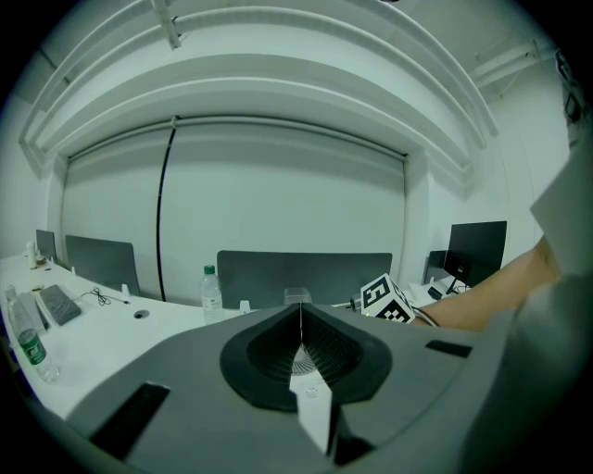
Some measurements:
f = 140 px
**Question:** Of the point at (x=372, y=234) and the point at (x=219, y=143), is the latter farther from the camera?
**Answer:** no

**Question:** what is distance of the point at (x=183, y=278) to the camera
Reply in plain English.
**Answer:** 0.692 m.

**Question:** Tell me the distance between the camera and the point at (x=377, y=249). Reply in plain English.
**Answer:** It's roughly 0.936 m from the lens.

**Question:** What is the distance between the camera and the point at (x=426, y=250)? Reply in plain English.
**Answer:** The depth is 0.790 m.

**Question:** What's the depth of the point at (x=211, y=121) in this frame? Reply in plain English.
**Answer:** Its depth is about 0.645 m.

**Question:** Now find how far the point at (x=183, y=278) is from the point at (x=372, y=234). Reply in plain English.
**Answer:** roughly 1.261 m

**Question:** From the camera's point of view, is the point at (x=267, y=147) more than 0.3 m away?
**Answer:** yes

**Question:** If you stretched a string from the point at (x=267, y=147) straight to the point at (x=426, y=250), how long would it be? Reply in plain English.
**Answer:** Estimated: 1.269 m.

